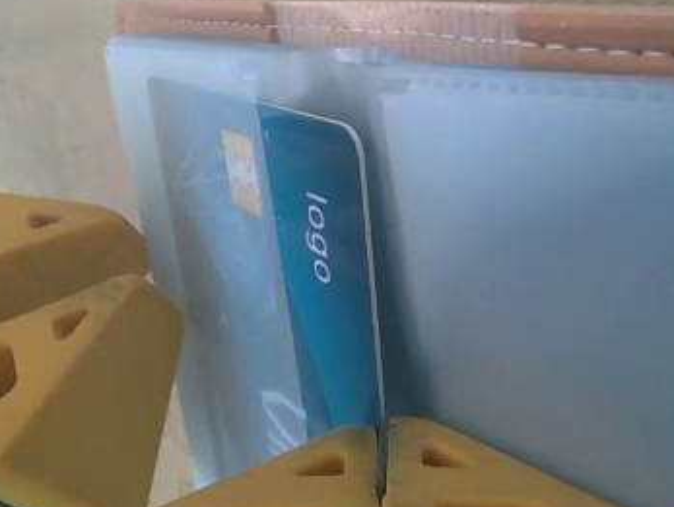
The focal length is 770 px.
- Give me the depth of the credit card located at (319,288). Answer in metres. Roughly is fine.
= 0.10
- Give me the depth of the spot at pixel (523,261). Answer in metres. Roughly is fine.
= 0.07
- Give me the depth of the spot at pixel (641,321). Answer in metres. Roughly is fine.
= 0.06
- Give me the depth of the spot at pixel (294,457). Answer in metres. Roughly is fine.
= 0.08
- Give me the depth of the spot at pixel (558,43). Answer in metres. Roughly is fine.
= 0.07
